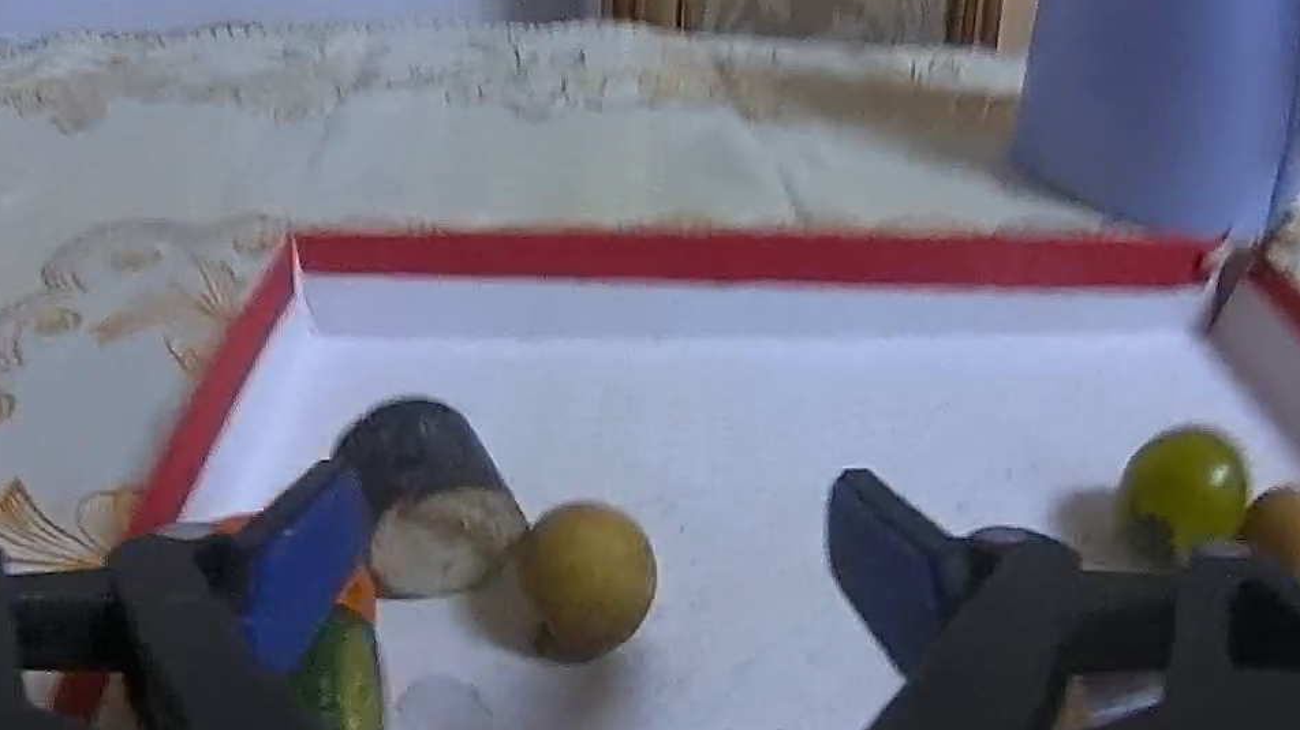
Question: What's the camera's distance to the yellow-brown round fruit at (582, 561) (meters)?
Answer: It's about 0.187 meters away.

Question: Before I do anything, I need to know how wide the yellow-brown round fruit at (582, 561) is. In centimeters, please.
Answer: That'd be about 2.5 centimeters.

